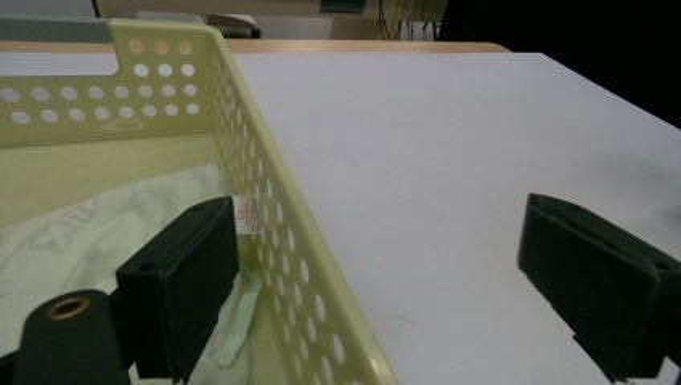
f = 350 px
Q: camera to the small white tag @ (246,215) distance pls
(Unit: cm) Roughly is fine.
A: Roughly 18 centimetres.
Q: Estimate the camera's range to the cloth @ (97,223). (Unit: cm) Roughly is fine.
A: Roughly 17 centimetres.
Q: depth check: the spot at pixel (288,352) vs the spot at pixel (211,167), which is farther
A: The spot at pixel (211,167).
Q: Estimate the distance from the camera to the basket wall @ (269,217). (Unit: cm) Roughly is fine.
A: Roughly 16 centimetres.
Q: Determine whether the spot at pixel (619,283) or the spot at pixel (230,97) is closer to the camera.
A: The spot at pixel (619,283).
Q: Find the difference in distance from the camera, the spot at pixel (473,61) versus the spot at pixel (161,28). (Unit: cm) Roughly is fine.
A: Roughly 30 centimetres.
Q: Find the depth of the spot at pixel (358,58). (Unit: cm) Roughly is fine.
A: Roughly 46 centimetres.
